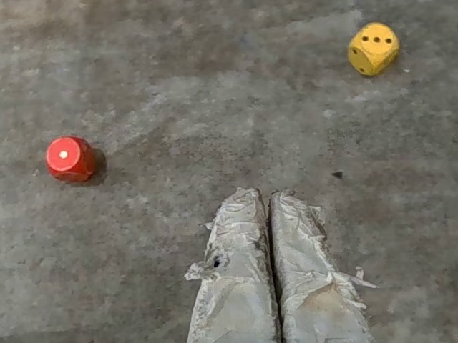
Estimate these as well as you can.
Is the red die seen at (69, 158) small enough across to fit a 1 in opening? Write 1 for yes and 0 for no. 0
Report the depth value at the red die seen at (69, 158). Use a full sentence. The red die seen at (69, 158) appears at a camera distance of 24.1 in.
